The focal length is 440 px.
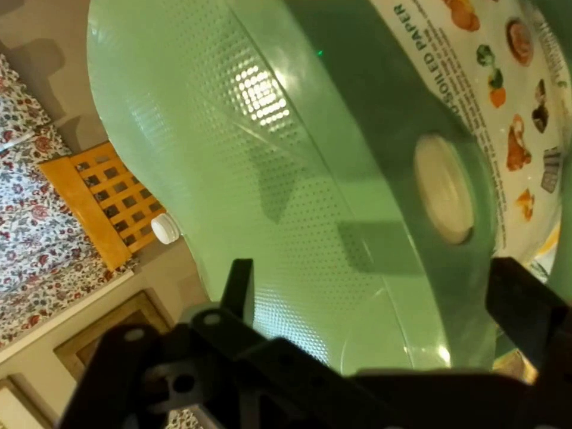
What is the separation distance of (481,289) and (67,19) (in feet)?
6.204

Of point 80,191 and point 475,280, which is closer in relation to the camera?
point 475,280

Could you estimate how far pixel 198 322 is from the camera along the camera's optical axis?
114 mm

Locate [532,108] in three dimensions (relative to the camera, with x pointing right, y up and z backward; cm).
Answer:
(12.1, 5.2, -21.3)

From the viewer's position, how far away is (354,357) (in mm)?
197

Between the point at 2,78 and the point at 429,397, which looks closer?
the point at 429,397

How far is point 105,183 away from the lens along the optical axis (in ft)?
5.250

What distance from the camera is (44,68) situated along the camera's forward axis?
1636mm

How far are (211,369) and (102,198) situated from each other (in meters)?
1.616

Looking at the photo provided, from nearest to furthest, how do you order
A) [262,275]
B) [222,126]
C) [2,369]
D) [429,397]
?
[429,397] < [222,126] < [262,275] < [2,369]

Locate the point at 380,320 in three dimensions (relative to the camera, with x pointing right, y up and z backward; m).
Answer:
(0.038, -0.042, -0.173)

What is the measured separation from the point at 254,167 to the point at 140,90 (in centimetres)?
8.0

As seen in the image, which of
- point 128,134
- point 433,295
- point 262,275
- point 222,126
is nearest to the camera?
point 433,295

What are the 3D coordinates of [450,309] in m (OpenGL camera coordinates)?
(0.060, -0.035, -0.159)

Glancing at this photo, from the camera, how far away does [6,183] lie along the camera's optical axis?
156.4 centimetres

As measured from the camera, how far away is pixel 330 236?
0.169 m

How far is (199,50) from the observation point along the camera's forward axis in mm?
169

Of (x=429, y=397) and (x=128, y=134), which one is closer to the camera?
(x=429, y=397)

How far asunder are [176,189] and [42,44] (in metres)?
1.726

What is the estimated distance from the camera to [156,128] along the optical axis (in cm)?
22.3

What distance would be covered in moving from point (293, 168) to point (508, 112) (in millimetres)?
110

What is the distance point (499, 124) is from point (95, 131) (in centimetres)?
176.5

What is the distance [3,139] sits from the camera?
1.569 metres
